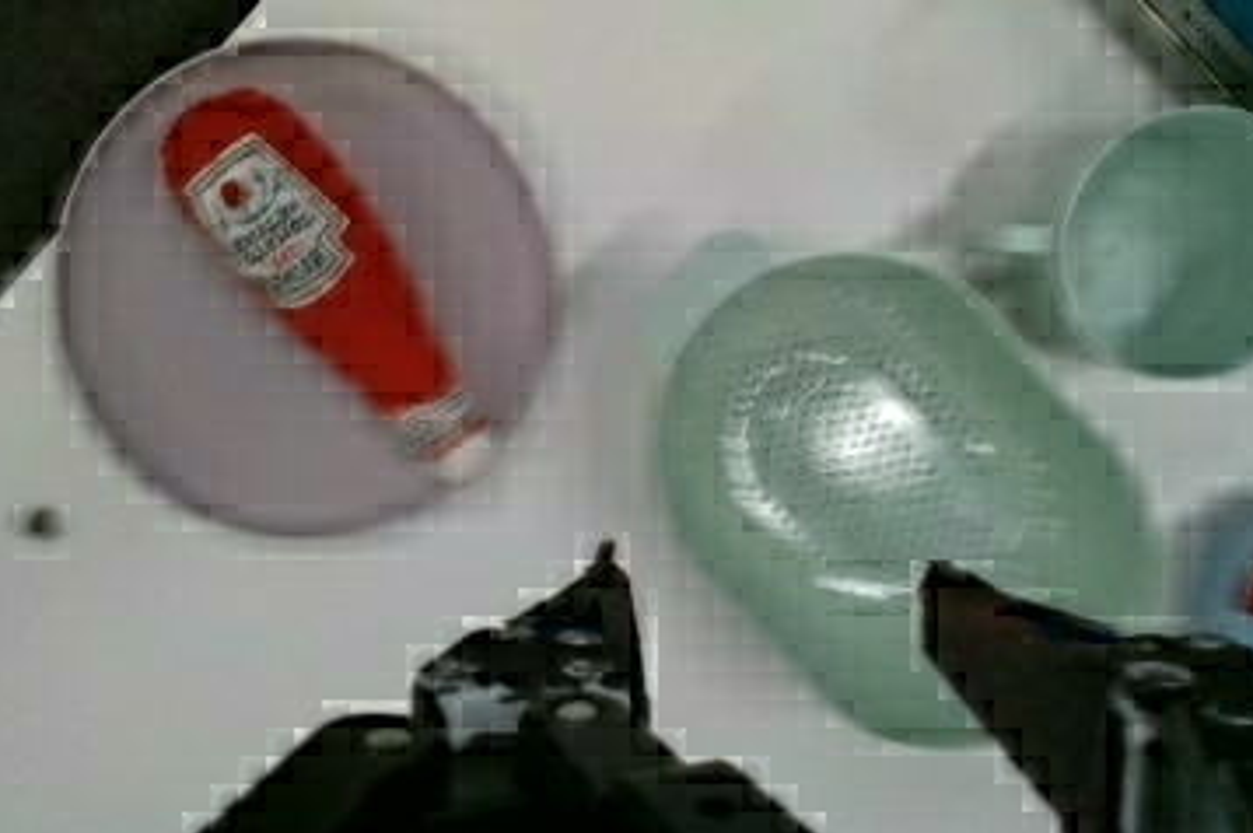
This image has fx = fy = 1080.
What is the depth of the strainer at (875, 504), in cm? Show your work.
True size ≈ 17.9 cm
Endpoints: (749, 610), (1034, 373)
Apparent size = sqrt((1034 - 749)^2 + (610 - 373)^2) = 371 px
Depth = focal length * true size / apparent size = 1080 * 17.9 / 371 = 52.1 cm
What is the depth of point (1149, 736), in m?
0.118
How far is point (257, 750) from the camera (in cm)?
54.5
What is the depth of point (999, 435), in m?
0.531
